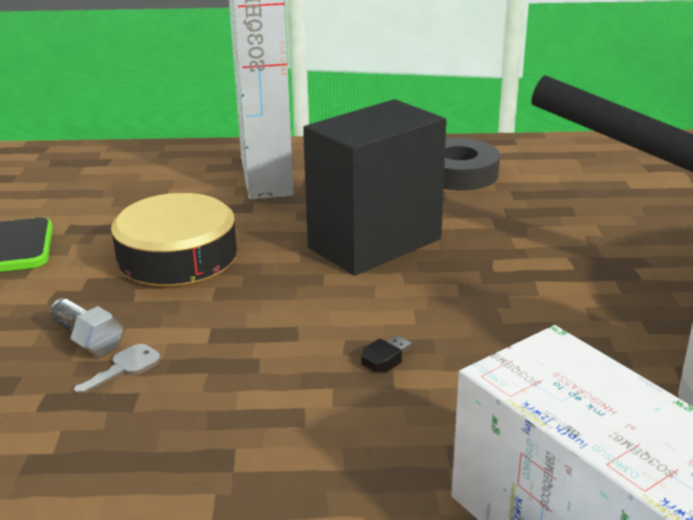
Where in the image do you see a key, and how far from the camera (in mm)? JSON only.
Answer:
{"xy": [126, 364], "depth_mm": 526}

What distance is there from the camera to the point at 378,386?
508 millimetres

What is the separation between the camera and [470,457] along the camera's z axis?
0.407 m

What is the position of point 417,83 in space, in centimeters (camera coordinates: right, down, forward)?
(28.6, -70.6, 356.9)

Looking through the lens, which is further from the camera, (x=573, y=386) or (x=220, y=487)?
(x=220, y=487)

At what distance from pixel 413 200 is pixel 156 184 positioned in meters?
0.247

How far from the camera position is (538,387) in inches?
15.03

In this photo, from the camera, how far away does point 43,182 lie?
76.3 cm

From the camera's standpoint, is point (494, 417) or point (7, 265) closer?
point (494, 417)

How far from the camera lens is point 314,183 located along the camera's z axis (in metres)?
0.618

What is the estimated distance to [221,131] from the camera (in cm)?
314.1

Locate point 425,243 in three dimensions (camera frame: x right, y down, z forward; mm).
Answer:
(58, -12, 652)

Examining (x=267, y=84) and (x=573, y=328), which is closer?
(x=573, y=328)

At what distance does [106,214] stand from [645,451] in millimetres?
486

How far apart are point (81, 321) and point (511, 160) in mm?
419

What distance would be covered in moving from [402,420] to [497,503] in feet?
0.304

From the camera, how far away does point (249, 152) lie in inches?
27.79

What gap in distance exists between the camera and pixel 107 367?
0.529 meters
